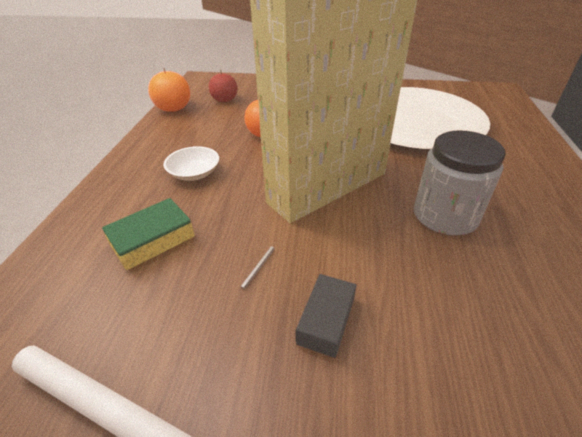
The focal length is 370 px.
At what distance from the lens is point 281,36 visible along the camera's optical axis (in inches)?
13.58

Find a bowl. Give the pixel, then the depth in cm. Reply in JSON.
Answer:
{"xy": [191, 163], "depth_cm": 60.3}

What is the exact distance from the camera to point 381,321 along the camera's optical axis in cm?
38.0

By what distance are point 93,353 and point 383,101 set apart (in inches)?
17.39

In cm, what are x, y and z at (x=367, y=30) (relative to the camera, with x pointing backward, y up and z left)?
(-39.8, 20.3, -8.3)

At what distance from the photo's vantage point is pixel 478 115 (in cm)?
69.1

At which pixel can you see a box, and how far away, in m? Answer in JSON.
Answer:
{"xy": [326, 315], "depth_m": 0.355}

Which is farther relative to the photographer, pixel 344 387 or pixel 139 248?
pixel 139 248

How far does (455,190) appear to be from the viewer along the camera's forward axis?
425mm

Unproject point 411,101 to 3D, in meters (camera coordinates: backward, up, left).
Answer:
(-0.763, 0.243, -0.251)

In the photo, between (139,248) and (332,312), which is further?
(139,248)

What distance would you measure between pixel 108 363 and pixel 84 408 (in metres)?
0.054

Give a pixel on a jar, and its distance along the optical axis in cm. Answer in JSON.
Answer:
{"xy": [458, 181], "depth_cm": 41.6}

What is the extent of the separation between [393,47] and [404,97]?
1.167 feet

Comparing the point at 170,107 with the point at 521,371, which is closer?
the point at 521,371

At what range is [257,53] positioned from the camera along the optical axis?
0.389 metres

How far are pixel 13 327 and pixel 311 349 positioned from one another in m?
0.309

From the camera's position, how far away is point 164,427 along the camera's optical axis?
0.285 metres

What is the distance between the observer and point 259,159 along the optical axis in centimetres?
61.8

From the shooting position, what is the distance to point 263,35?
36.7cm
